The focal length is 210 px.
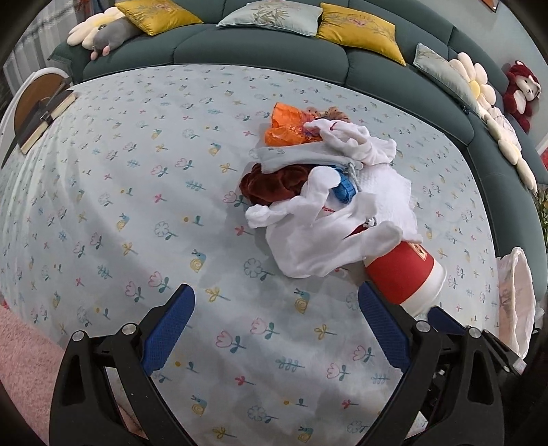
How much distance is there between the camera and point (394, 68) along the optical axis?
60.8cm

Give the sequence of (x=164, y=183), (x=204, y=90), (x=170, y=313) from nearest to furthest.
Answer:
(x=170, y=313) → (x=164, y=183) → (x=204, y=90)

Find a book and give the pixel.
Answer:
[48, 117]

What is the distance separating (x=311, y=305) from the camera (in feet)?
0.572

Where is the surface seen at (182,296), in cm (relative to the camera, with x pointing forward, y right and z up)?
(9.8, -4.8, -3.9)

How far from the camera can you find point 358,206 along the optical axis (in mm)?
151

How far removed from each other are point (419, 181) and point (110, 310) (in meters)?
0.426

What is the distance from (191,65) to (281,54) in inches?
16.32

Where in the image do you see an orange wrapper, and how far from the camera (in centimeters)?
(284, 127), 22.9 centimeters

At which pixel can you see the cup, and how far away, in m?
(401, 271), 0.161 m

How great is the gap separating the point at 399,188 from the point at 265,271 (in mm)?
163

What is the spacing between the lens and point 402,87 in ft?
1.954

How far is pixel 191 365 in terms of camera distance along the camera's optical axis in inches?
5.42

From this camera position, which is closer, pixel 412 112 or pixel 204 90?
pixel 204 90

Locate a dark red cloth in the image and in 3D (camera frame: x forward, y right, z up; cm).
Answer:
(271, 182), at (16.4, -0.3, 3.2)

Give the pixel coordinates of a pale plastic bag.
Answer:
(517, 302)

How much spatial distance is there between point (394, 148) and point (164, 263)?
27.3 centimetres

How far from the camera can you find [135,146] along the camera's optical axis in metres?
0.230

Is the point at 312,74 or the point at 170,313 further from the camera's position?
the point at 312,74

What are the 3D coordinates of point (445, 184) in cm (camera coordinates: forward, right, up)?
(27.5, 29.8, 6.7)

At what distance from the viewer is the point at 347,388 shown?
0.461ft

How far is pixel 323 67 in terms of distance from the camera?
608 millimetres
